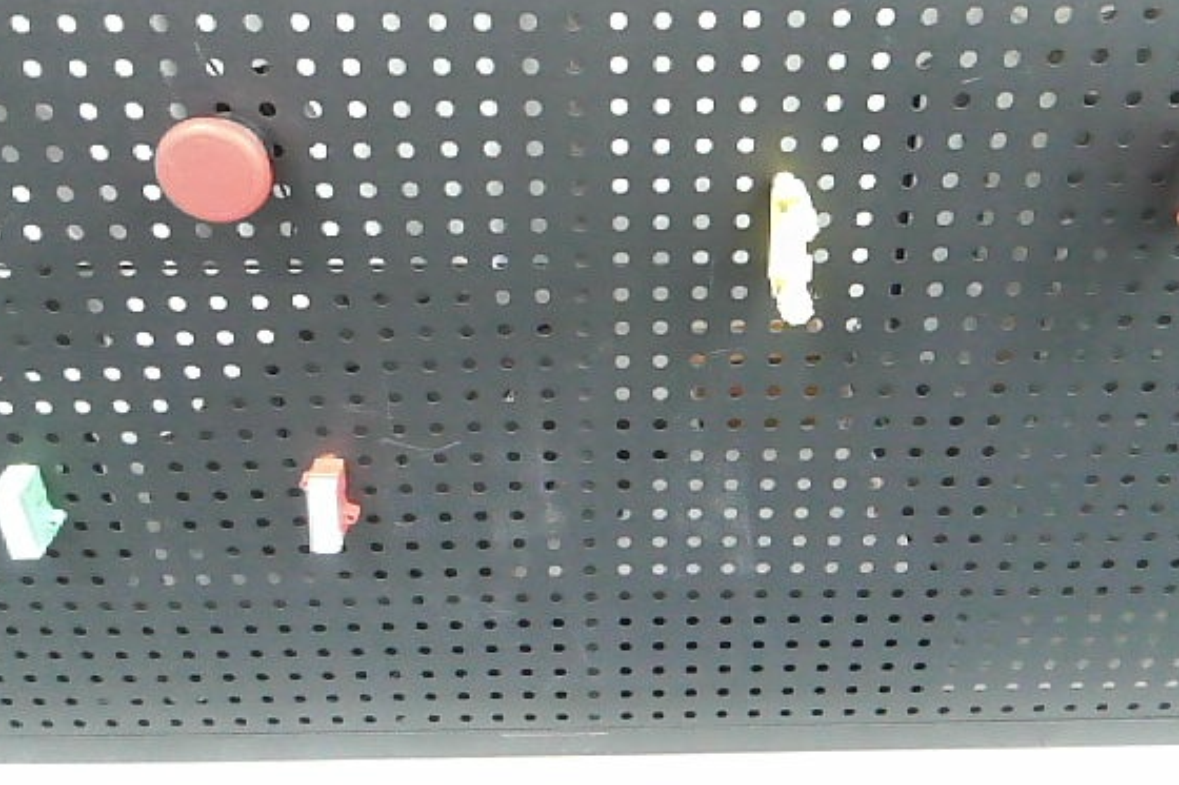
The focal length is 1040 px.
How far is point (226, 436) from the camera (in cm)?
44.0
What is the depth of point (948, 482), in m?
0.458
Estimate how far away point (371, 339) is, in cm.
41.7
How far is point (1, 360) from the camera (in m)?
0.418
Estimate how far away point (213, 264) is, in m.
0.403
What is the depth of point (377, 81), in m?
0.371
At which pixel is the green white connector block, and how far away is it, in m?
(28, 516), 0.432 m
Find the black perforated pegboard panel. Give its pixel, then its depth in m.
(457, 257), 0.404 m
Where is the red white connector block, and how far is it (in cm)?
(331, 510), 43.7 cm
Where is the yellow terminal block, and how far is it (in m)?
(790, 264), 0.367 m
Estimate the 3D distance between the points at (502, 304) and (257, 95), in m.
0.120
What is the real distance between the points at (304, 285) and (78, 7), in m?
0.124
